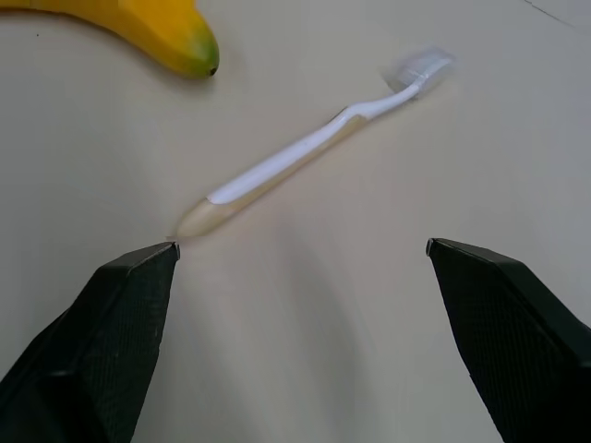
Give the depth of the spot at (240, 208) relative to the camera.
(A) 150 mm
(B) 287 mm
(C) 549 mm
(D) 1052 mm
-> A
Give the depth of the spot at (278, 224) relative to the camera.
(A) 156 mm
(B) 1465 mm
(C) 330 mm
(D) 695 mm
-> A
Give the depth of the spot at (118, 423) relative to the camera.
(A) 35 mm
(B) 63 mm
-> B
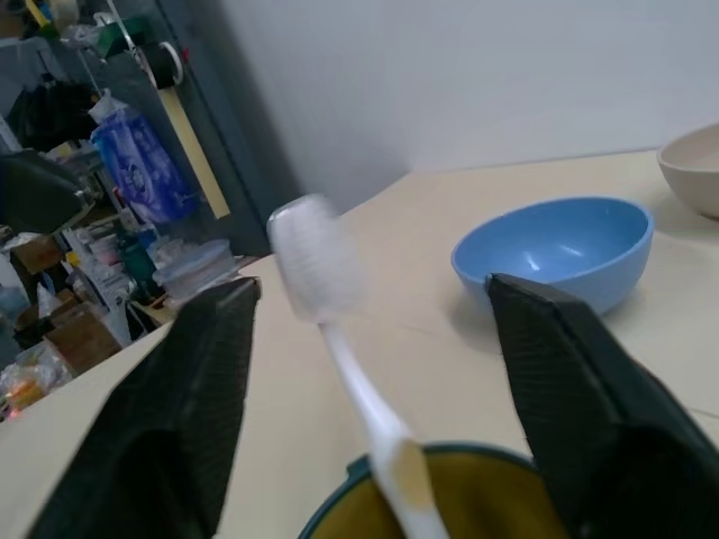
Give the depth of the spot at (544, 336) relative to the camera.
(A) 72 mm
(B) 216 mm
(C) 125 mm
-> A
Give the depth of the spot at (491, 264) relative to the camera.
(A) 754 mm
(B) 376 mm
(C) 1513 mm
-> B
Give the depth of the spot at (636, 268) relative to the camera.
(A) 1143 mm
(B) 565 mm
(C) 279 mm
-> C
